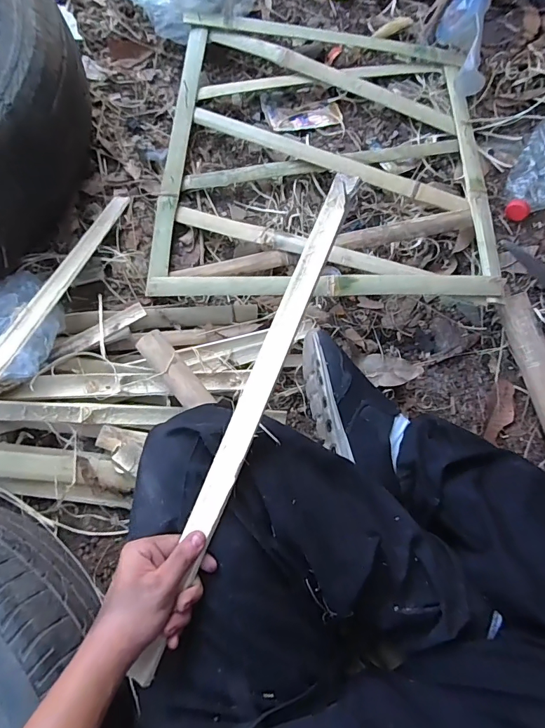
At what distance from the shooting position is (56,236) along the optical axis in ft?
2.073

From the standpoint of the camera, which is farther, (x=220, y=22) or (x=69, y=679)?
(x=220, y=22)

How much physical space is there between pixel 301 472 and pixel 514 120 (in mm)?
711

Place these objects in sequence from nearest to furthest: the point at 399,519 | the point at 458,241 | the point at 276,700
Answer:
1. the point at 276,700
2. the point at 399,519
3. the point at 458,241

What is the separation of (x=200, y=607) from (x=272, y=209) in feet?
1.823

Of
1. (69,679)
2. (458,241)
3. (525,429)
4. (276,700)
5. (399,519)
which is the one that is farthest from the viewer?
(458,241)

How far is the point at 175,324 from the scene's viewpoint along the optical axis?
620mm

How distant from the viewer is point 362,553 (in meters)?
0.421

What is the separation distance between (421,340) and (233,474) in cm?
39.2

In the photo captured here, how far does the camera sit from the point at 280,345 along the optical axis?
1.299ft

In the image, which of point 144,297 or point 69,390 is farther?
point 144,297

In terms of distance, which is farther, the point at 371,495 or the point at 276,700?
the point at 371,495

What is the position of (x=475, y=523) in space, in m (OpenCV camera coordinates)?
(0.217, 0.169, 0.449)

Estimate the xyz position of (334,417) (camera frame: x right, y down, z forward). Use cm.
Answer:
(7.8, 6.6, 52.4)

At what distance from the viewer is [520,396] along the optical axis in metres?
0.613

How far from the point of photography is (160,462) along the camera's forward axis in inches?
15.81

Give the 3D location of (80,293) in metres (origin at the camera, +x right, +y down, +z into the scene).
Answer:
(-0.290, -0.106, 0.626)

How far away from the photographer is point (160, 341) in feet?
1.786

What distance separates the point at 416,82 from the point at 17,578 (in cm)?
92.0

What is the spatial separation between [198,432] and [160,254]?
341 mm

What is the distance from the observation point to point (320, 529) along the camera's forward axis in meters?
0.402

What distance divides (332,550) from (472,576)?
16.4 centimetres

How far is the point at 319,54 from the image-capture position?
0.740 meters
